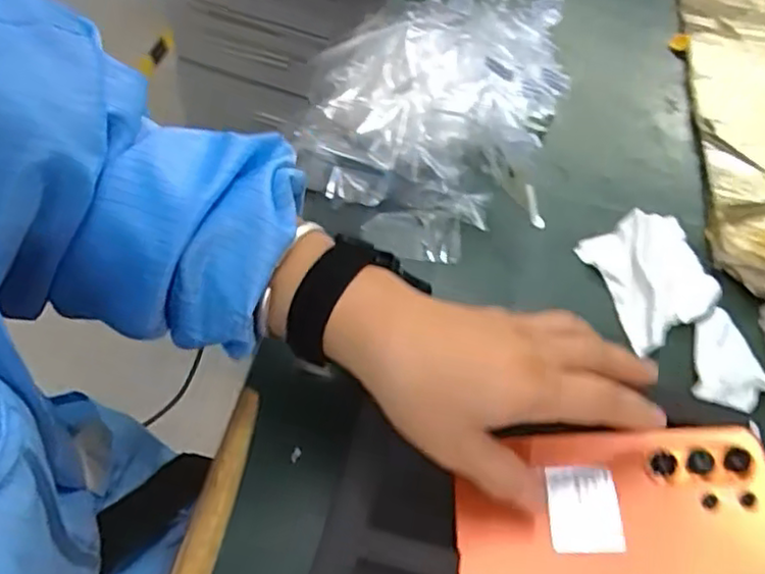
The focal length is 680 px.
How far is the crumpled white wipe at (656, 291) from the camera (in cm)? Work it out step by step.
Endpoints: (631, 211), (697, 322)
Physical size ≈ 9.5 cm
Size in the image = √((697 − 631)² + (322 − 211)²) = 129 px
Distance from the camera = focal length × physical size ÷ size in the image = 680 × 9.5 ÷ 129 = 50.1 cm
